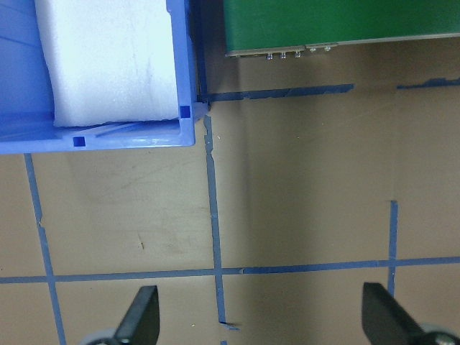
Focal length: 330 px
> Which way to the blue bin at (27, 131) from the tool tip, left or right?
Left
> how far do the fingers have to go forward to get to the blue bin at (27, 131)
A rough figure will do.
20 cm
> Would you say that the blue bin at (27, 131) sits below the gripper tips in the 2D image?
No
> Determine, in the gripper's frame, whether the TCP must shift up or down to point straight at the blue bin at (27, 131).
Up
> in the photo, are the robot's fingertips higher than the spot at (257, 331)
Yes
